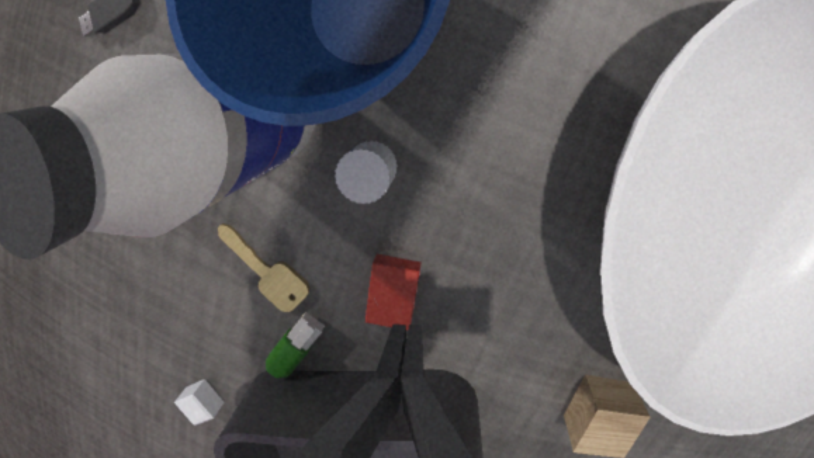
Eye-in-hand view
Q1. hand lined up w/ the plug at column 293, row 346 to within 40 mm? (Y/N)
A1. N

Q2. hand lined up w/ the cap to within 20 mm? (Y/N)
A2. N

Q3. hand lined up w/ the block at column 392, row 291 to within 39 mm? (Y/N)
A3. Y

Q4. hand lined up w/ the key to within 41 mm? (Y/N)
A4. N

Q5. How far should the hand move laterally to line up with the bowl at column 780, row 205?
A5. right 178 mm

Q6. Left of the end effector or right of it, where's the cube at column 605, row 416?
A6. right

Q7. Would the gripper have to move left or right to meet the bottle?
A7. left

Q8. Tell me how much farther the gripper must advance to line up with the bowl.
A8. 70 mm

